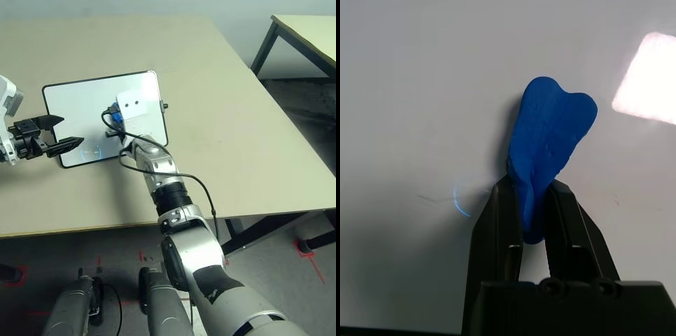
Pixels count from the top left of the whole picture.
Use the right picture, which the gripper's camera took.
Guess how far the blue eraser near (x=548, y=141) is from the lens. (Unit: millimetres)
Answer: 119 millimetres.
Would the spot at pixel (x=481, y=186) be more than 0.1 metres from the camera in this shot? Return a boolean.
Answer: True
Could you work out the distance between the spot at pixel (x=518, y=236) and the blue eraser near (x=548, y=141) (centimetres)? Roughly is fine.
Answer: It's about 5 centimetres.
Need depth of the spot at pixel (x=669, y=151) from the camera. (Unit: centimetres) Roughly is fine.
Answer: It's about 14 centimetres away.
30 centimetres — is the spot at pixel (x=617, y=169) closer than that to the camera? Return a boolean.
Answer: True
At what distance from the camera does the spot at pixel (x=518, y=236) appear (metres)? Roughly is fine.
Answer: I'd estimate 0.09 metres.
